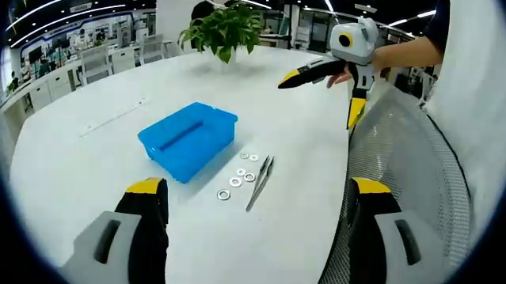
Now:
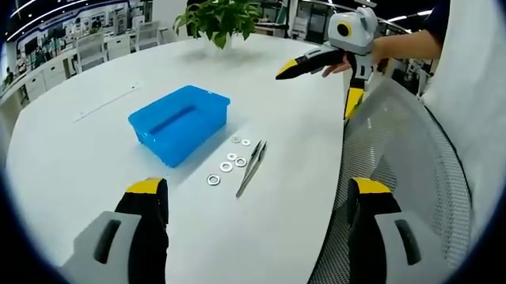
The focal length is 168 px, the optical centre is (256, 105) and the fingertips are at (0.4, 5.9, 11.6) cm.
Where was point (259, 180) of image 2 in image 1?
[268, 194]
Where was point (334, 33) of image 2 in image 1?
[336, 44]
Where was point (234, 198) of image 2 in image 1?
[244, 212]
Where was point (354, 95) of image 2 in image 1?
[356, 105]
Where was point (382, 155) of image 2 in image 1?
[386, 164]
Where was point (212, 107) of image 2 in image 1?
[220, 123]
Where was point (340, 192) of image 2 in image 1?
[346, 202]
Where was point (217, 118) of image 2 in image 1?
[225, 134]
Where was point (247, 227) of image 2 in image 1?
[257, 239]
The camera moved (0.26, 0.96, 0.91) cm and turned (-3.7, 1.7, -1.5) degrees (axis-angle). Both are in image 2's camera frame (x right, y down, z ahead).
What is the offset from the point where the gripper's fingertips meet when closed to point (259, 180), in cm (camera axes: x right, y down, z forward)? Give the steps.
Match in image 1: (268, 194)
Lens distortion: small
Without the rotation = (268, 194) rotated by (3.7, -1.7, 1.5) degrees = (261, 181)
Parallax in x = 261 - 259 = 2 px, too small to triangulate
Depth: about 22.7 cm
Right of the camera: about 0.4 cm
Down from the camera: about 11.0 cm
Offset = (right, down, depth) - fingertips = (0.4, 11.0, 22.7) - (0.4, 5.9, 11.6) = (0.0, 5.1, 11.1) cm
Would closing now pinch that exact spot? no
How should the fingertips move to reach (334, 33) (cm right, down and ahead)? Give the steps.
Match in image 1: (336, 44)
Lens distortion: too large to triangulate
Depth: about 24.8 cm
Right of the camera: about 13.4 cm
Down from the camera: about -12.5 cm
Offset = (right, down, depth) - fingertips = (13.4, -12.5, 24.8) - (0.4, 5.9, 11.6) = (13.0, -18.4, 13.2) cm
Would closing now pinch that exact spot? no
